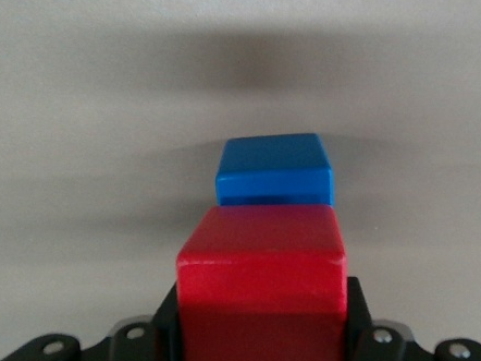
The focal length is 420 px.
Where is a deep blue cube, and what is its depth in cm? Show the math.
Pixel: (273, 170)
Opposite edges: (218, 169), (331, 169)
Apparent span = 331 - 218 = 113 px
Actual span ~ 4.9 cm
Distance from the camera = focal length * actual span / apparent span = 420 * 4.9 / 113 = 18.2 cm
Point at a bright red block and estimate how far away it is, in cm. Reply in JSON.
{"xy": [262, 300], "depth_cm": 12.1}
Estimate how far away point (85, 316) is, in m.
0.246
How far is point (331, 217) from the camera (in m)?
0.154
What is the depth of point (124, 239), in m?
0.233
